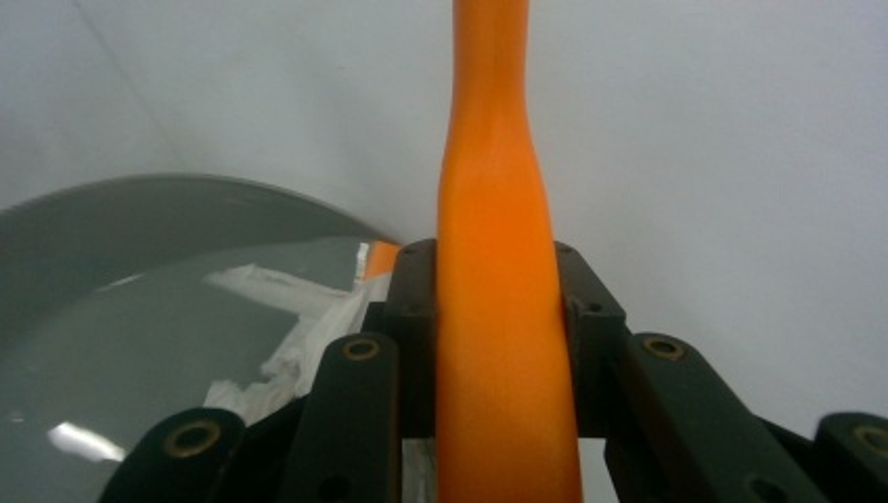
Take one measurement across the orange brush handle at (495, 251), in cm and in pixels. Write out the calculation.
Actual size ≈ 2.4 cm
Opposite edges: (437, 254), (554, 249)
Size in the image = sqrt((554 - 437)^2 + (254 - 249)^2) = 117 px
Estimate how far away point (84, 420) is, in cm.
14.4
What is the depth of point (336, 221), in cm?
17.2
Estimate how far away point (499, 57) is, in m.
0.102
